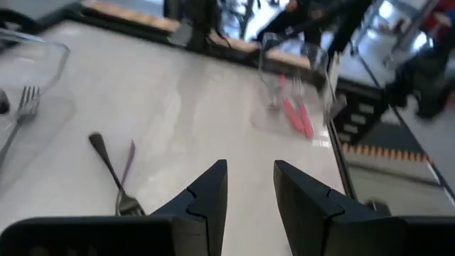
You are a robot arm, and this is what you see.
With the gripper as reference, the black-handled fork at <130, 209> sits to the left.
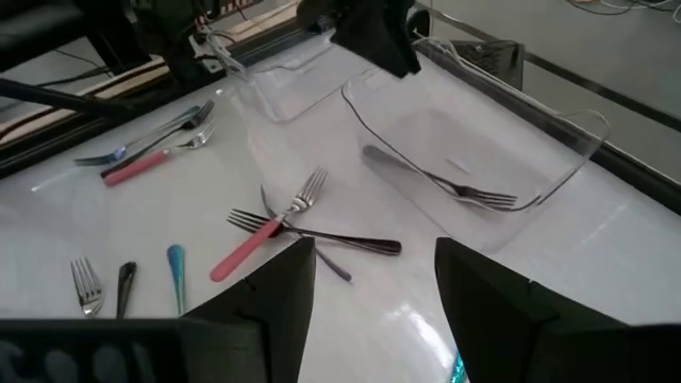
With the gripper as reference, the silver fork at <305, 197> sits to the left.
